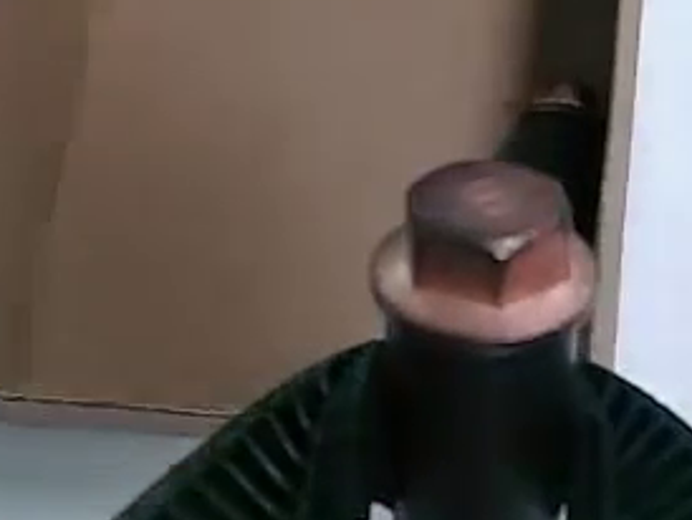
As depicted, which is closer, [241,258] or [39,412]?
[39,412]

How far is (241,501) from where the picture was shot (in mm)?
108

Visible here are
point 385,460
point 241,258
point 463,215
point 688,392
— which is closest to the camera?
point 463,215

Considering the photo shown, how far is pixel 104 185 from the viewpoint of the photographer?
0.999 ft

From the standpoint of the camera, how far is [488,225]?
0.104m

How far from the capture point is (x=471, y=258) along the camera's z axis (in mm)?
105

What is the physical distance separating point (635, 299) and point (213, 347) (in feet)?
0.337

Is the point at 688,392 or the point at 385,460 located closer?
the point at 385,460

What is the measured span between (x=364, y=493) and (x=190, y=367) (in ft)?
0.543

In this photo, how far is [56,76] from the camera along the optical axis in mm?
303

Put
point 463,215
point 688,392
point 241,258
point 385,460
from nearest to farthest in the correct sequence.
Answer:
point 463,215 < point 385,460 < point 688,392 < point 241,258

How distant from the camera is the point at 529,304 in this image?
0.108 metres

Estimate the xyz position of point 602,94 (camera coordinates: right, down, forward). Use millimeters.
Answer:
(63, -41, 276)

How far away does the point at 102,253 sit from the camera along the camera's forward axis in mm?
299

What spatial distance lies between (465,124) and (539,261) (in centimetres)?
18.4

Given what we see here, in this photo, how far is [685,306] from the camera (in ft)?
0.855

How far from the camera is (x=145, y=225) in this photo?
299 mm

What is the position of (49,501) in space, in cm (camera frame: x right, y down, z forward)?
(-6.9, 5.7, 28.5)

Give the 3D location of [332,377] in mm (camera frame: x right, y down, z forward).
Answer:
(-1, 13, 128)

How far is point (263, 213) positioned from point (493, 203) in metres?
0.189

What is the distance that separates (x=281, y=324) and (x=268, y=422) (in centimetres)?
16.4

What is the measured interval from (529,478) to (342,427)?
2.1 cm

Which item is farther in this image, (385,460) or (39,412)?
(39,412)
